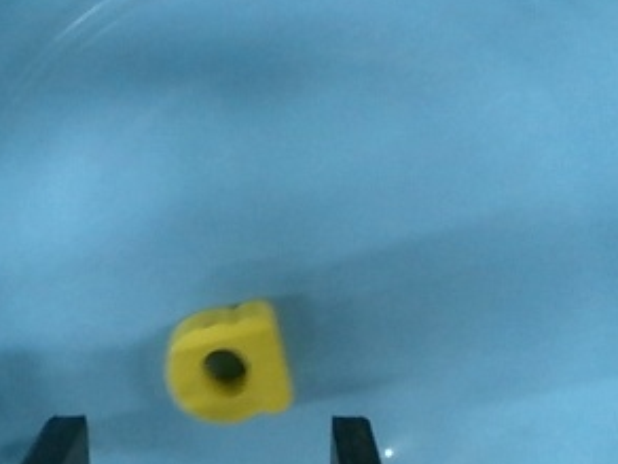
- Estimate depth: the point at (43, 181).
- 16.3 centimeters.
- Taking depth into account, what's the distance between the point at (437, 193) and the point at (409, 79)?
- 2.5 centimeters.
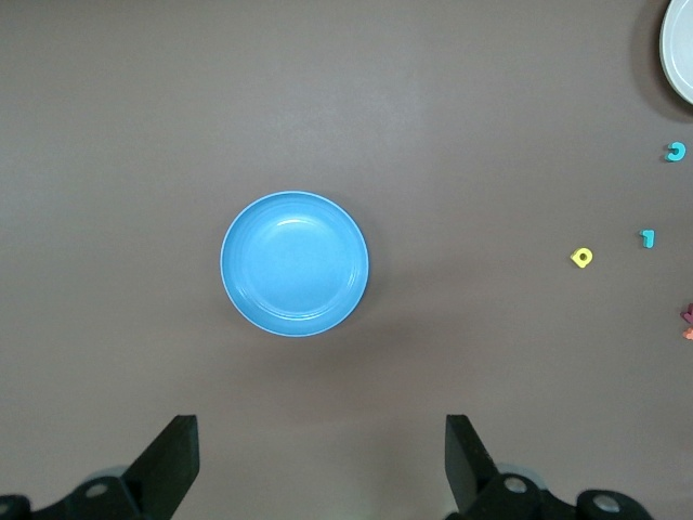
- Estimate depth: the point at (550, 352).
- 61.7 centimeters.
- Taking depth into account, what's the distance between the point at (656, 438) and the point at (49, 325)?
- 92.3 centimeters.
